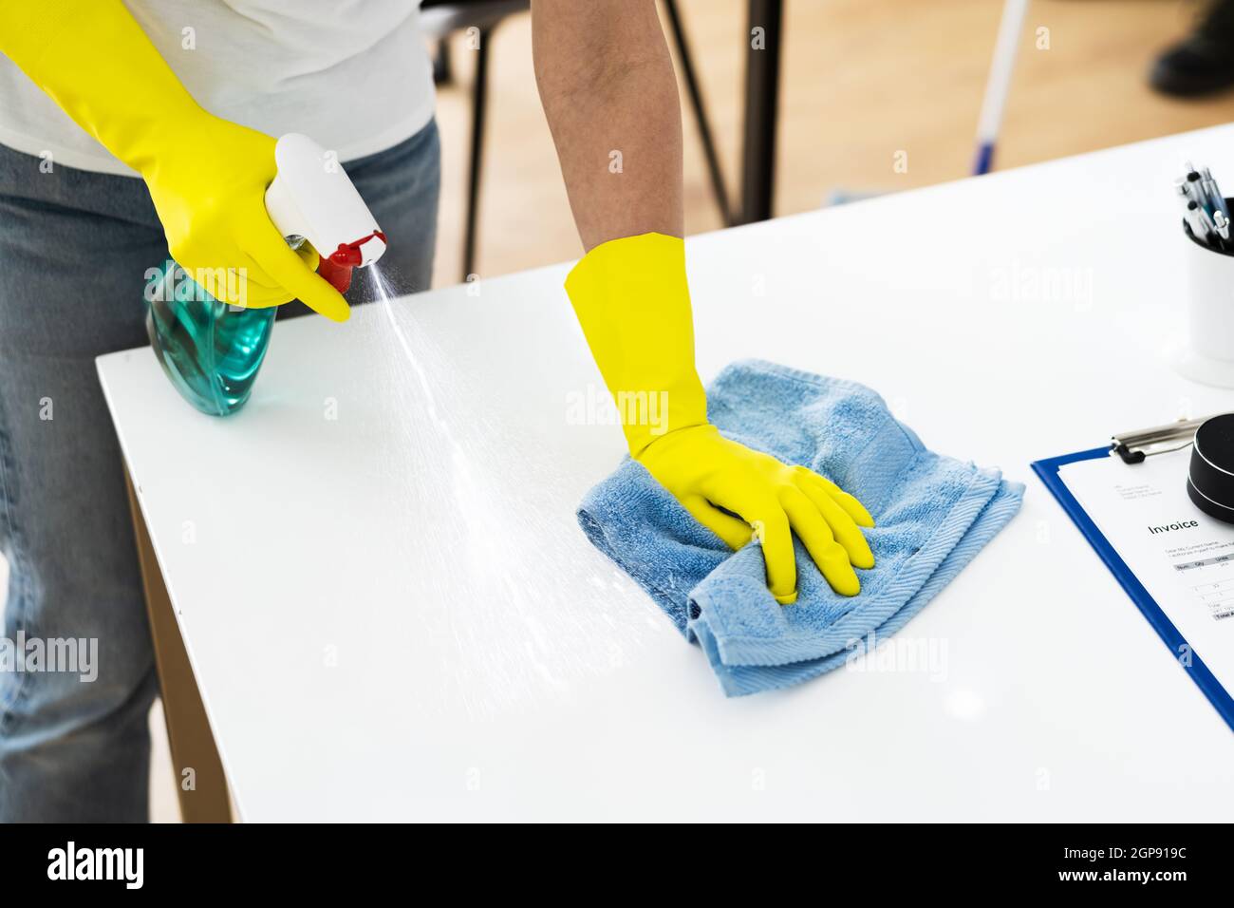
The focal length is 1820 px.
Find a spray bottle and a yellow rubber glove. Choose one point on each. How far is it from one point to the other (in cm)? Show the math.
Spray bottle: at (242, 335), depth ≈ 126.6 cm
Yellow rubber glove: at (680, 430), depth ≈ 123.4 cm
Difference in the image plane ≈ 31.1 cm
Depth difference = 126.6 - 123.4 = 3.2 cm
Straight-line distance = √(difference in the image plane² + depth difference²) = √(31.1² + 3.2²) = 31.3 cm
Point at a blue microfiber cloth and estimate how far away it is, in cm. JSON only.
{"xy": [735, 582], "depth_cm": 111.5}
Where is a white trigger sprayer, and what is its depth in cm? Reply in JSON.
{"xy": [322, 209], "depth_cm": 114.2}
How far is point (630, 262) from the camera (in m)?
1.251
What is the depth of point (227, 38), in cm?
129.7
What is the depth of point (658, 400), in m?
1.235
